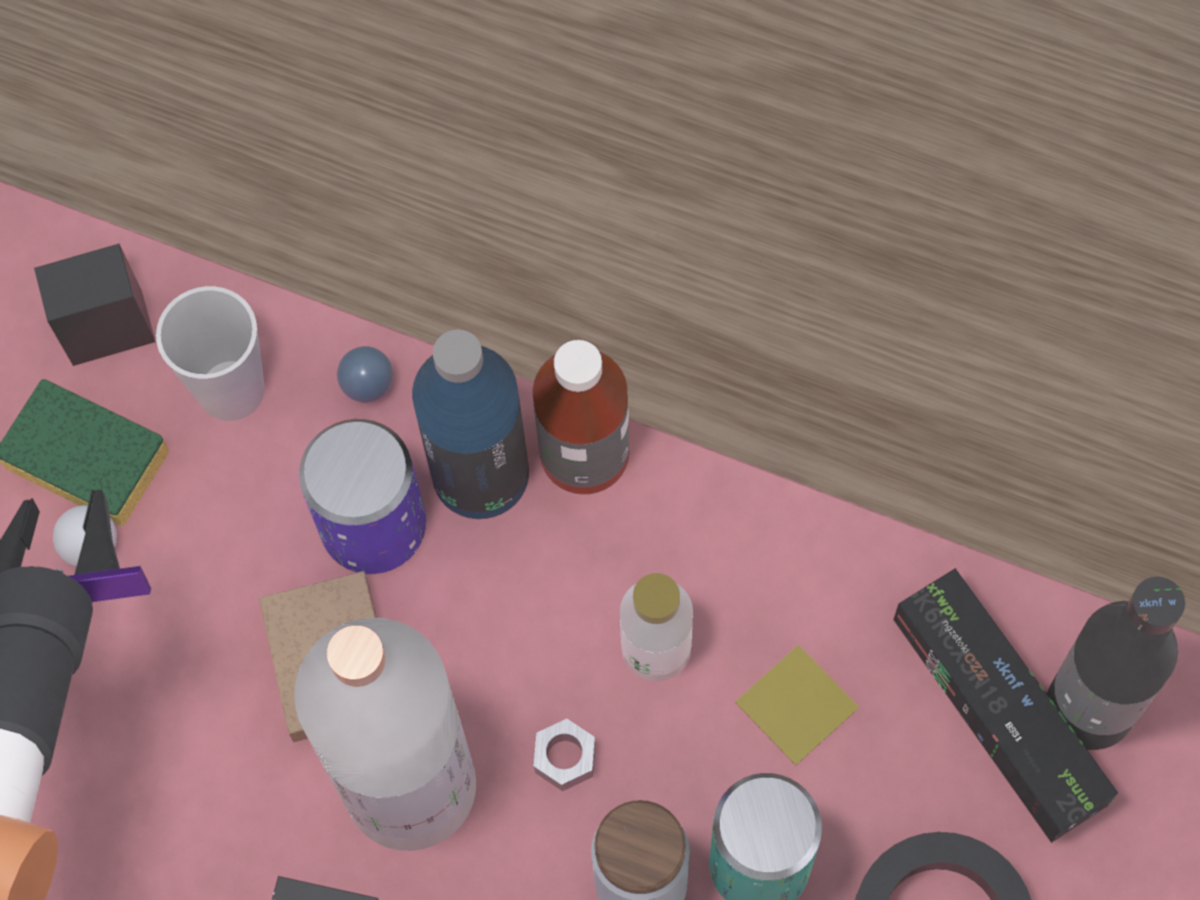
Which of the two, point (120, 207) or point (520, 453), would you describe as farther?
point (120, 207)

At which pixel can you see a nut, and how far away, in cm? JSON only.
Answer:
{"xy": [557, 736], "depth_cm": 156.6}

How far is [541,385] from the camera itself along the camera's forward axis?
60.73 inches

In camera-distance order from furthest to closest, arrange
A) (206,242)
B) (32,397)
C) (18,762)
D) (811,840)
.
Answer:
1. (206,242)
2. (32,397)
3. (811,840)
4. (18,762)

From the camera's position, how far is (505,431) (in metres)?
1.52

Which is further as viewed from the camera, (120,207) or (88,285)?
(120,207)

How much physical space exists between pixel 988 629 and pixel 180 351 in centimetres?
57.9

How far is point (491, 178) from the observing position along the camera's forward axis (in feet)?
8.81

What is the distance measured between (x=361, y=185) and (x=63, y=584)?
1.46 m

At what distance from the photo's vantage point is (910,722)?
1.58 m

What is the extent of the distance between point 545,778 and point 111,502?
13.90 inches

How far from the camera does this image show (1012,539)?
251.4cm

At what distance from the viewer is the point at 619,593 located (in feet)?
5.31

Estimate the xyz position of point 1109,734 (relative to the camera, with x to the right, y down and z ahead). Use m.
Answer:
(0.330, 0.184, 1.533)

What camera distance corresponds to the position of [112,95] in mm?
2734

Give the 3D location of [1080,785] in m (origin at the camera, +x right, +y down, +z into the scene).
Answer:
(0.309, 0.216, 1.524)

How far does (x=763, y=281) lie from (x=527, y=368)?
281 mm

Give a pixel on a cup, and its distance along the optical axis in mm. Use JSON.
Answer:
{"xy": [213, 346], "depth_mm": 1661}

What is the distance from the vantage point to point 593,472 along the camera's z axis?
1.61 m
